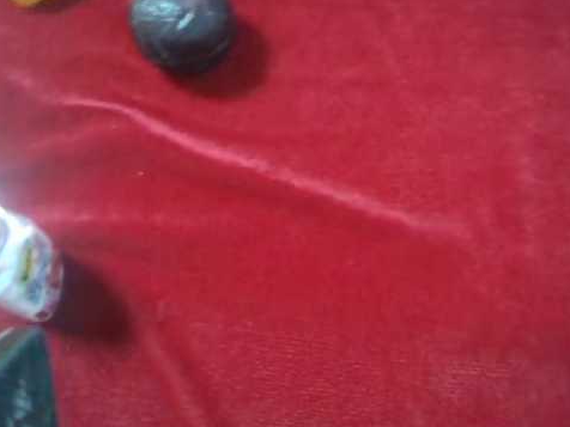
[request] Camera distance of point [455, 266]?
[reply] 376 millimetres.
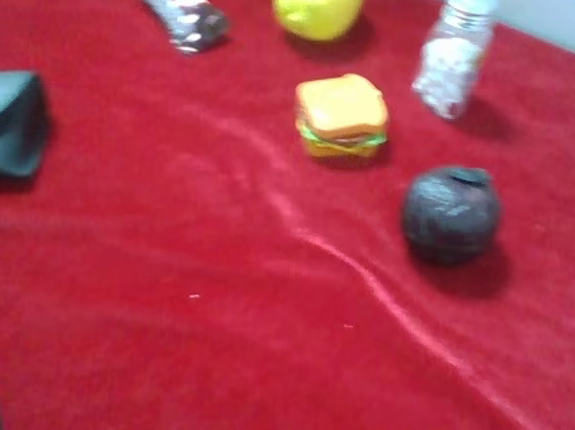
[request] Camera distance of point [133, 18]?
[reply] 639 millimetres.
